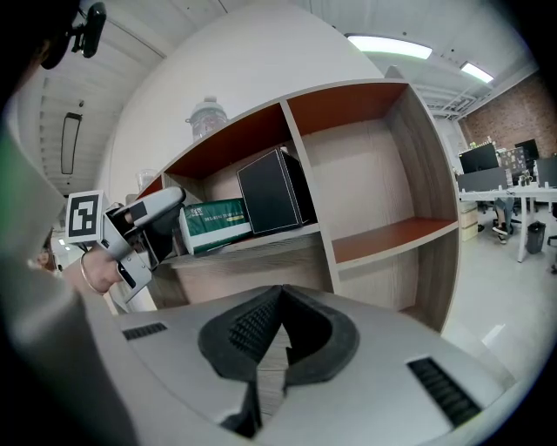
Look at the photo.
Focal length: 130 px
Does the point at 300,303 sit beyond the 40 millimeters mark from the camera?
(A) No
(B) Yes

(B) Yes

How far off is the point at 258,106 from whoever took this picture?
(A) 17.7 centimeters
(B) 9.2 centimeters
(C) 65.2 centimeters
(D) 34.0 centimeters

(A) 17.7 centimeters

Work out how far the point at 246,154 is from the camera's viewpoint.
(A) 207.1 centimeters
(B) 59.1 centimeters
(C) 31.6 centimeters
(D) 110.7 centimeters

(C) 31.6 centimeters

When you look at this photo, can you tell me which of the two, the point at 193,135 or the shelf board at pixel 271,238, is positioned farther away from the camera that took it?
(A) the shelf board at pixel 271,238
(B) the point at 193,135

(B) the point at 193,135

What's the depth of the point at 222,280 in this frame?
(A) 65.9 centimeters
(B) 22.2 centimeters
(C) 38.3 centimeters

(C) 38.3 centimeters

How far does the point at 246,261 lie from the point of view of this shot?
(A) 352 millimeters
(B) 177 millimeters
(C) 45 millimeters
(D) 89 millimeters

(A) 352 millimeters

